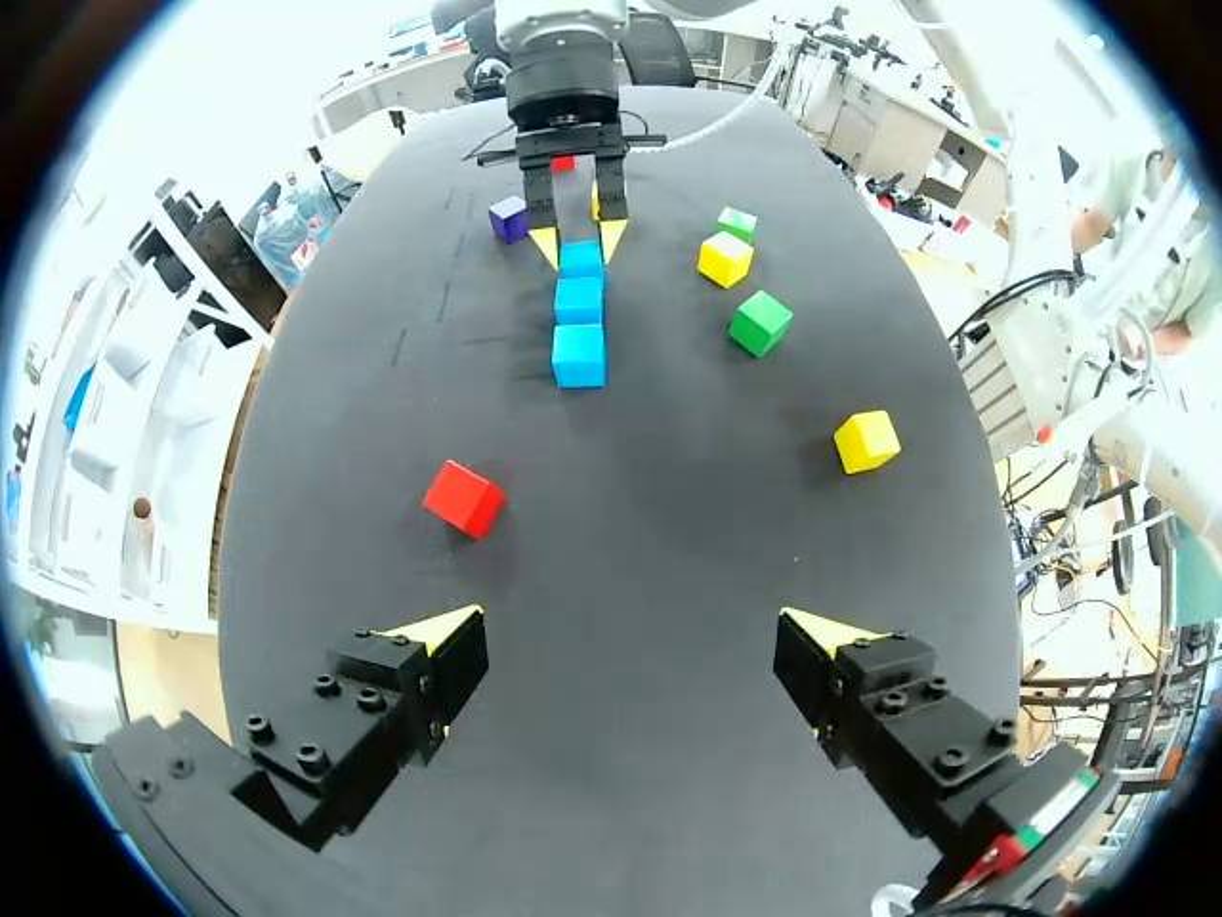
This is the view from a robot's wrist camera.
**Which direction, left or right, is a sideways-moving arm going if it passes over the green cube at (x=760, y=319) before the red cube at (x=464, y=497)?**
left

**If a crop box centered on the red cube at (x=464, y=497) were slid until it was centered on the green cube at (x=760, y=319), would it slide right or left?**
right

**From the camera's view, the yellow cube at (x=867, y=444) is on which side of the blue cube at (x=579, y=352): left or right?**
right

**If the arm is centered on the yellow cube at (x=867, y=444) and needs to be centered on the small purple cube at (x=506, y=214), does it move left or right in the camera view?**
left

